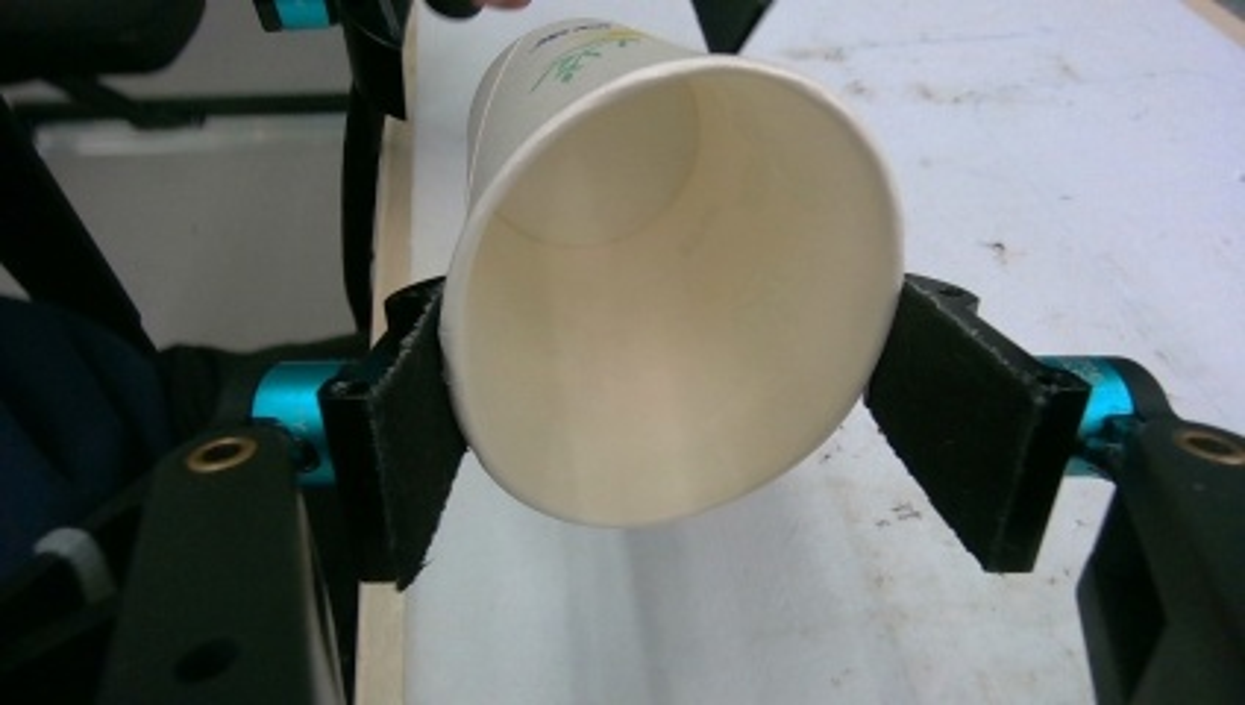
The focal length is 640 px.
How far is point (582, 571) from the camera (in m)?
0.198
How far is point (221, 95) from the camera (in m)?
1.388
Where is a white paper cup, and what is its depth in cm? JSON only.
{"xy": [670, 289], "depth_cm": 14.4}
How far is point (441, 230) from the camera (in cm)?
28.2
